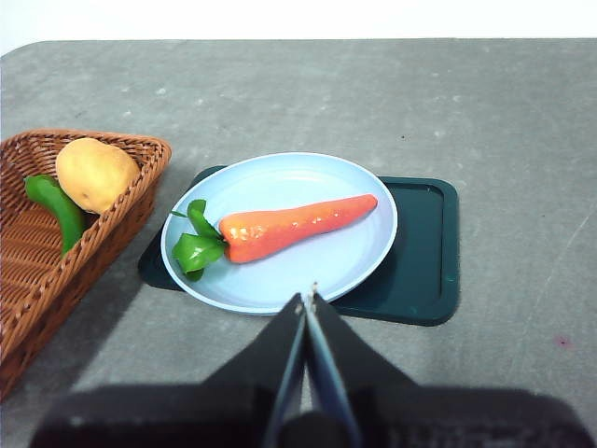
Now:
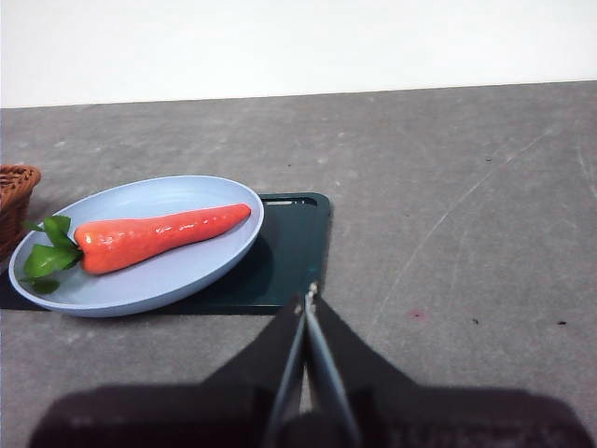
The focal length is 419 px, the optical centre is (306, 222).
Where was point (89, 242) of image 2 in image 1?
[233, 236]
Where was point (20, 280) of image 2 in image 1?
[175, 269]
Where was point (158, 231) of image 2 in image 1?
[293, 224]
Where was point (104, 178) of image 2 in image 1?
[214, 140]
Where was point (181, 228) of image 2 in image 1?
[314, 221]
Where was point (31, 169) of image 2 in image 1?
[161, 144]
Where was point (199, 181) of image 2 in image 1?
[319, 161]
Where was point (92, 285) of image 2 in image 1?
[235, 272]
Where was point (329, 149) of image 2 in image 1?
[445, 118]
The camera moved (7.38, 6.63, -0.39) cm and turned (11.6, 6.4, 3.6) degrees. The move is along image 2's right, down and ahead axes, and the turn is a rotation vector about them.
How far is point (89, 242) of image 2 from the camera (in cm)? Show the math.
Match in image 1: (233, 236)
Lens distortion: small
With the camera's turn undone = (233, 236) rotated by (-11.6, -6.4, -3.6) degrees = (184, 331)
Disparity in x = 184 - 89 = 95 px
Pixels from centre = 184 - 306 = -122 px
Depth = (focal length * move right - pixels from centre * move ahead) / disparity = (419 * 7.38 - (-122) * (-0.39)) / 95 = (3092.22 - 47.58) / 95 = 3044.64 / 95 = 32.0 cm
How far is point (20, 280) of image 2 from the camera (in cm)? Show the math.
Match in image 1: (175, 269)
Lens distortion: small
With the camera's turn undone = (175, 269) rotated by (-11.6, -6.4, -3.6) degrees = (120, 373)
Disparity in x = 120 - 20 = 100 px
Pixels from centre = 120 - 306 = -186 px
Depth = (focal length * move right - pixels from centre * move ahead) / disparity = (419 * 7.38 - (-186) * (-0.39)) / 100 = (3092.22 - 72.54) / 100 = 3019.68 / 100 = 30.2 cm
